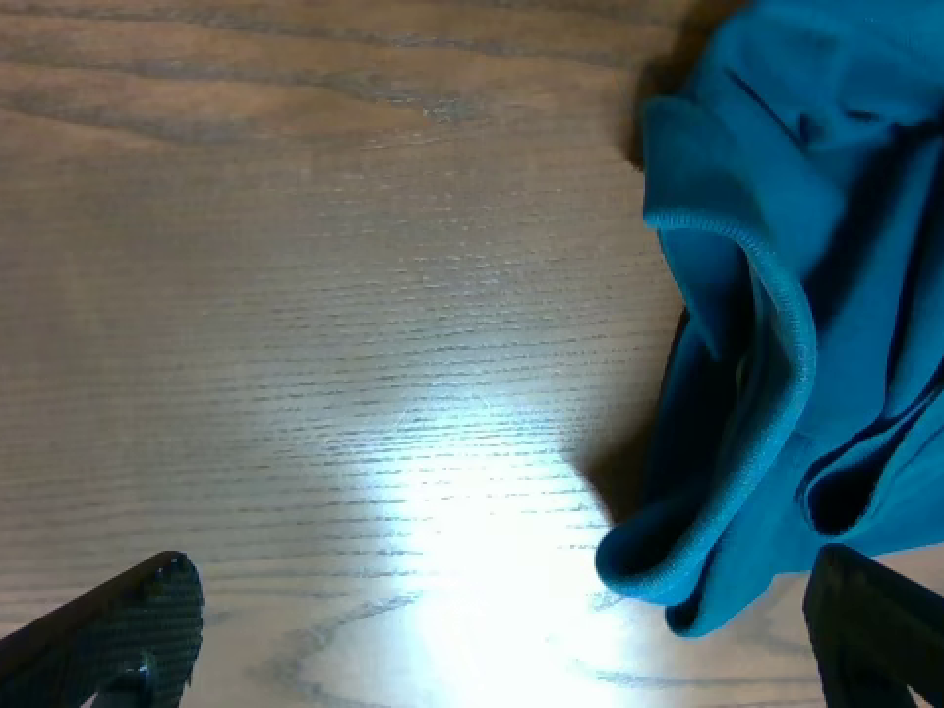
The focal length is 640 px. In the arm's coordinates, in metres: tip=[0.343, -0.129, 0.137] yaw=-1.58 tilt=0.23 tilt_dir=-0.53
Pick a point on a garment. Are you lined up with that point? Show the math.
Garment: at (882, 138)
Spot straight below the gripper: (442, 344)
Gap right in the image ≈ 0.158 m
Gap up in the image ≈ 0.076 m
Image right, in the arm's axes = (cos(yaw), sin(yaw)) = (cos(-1.58), sin(-1.58)) = (-0.009, -1.000)
Image up, in the arm's axes = (-sin(yaw), cos(yaw)) = (1.000, -0.009)
Move = gap right * image right + gap up * image up = 0.158 * (-0.009, -1.000) + 0.076 * (1.000, -0.009) = (0.075, -0.159) m
New position = tip + move = (0.343, -0.129) + (0.075, -0.159) = (0.418, -0.288) m
Distance to move = sqrt(0.075^2 + (-0.159)^2) = 0.176 m
Lined up (within 0.02 m)? 0.176 >= 0.02, so no
